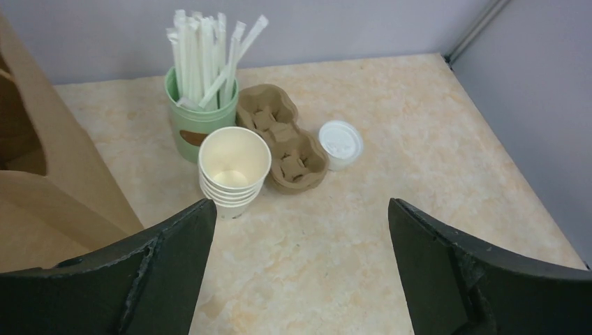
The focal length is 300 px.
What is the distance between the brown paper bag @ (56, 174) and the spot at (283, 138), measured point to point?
Around 35.8 centimeters.
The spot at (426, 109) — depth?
Around 77.4 centimeters.
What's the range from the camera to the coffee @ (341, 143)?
Around 59.4 centimeters.
